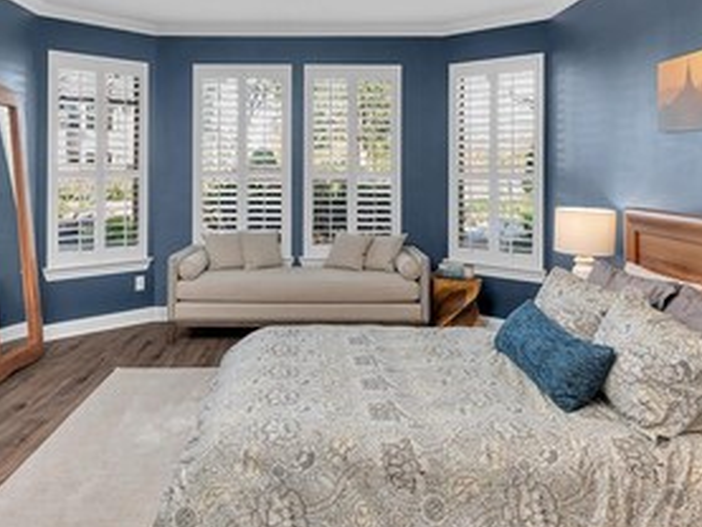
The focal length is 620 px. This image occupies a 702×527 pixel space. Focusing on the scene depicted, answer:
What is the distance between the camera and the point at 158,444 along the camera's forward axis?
11.2 ft

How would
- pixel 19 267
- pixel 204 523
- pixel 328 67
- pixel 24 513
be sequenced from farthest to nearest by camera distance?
pixel 328 67 → pixel 19 267 → pixel 24 513 → pixel 204 523

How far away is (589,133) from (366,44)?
93.8 inches

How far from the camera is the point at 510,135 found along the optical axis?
5.48 metres

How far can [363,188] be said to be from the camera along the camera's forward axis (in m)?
6.11

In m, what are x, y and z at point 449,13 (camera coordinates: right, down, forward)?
(0.87, -2.24, 5.29)

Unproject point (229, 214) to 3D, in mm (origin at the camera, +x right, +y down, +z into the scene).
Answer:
(-1213, -525, 6049)

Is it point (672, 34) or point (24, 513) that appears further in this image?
point (672, 34)

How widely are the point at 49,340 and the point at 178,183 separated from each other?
1785 mm

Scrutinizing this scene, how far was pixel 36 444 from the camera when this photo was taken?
3.41 m

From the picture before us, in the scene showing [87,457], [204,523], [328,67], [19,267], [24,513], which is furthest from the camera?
[328,67]

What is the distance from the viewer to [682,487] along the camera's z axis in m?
2.12

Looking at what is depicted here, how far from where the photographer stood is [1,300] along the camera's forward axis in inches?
185

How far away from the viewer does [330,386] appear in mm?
2591

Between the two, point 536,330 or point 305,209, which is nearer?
point 536,330

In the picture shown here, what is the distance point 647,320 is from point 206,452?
5.38 feet

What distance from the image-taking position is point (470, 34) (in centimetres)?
561

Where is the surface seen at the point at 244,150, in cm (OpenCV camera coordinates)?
(-106, -114, 597)

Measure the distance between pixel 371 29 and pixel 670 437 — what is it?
15.1 feet

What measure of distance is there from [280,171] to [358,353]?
131 inches

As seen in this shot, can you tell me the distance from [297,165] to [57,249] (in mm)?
2313

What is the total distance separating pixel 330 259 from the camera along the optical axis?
5.87m

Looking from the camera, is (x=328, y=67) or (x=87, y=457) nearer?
(x=87, y=457)
